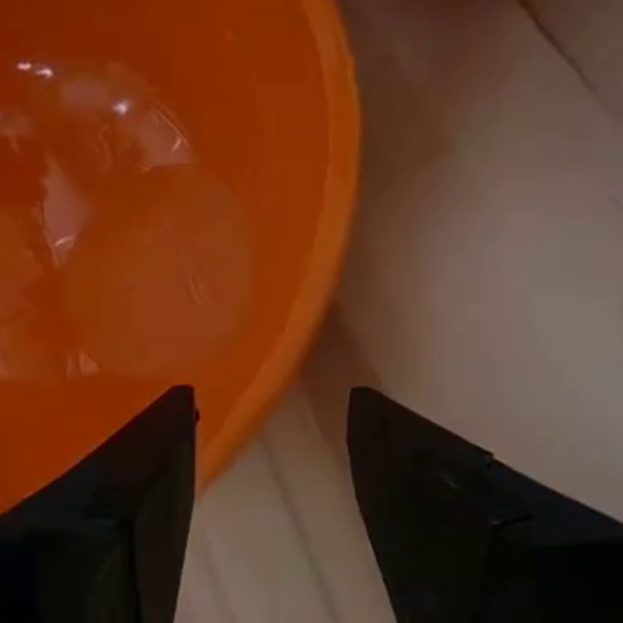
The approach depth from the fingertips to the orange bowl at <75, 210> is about 0.157 metres.
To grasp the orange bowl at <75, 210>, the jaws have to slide left.
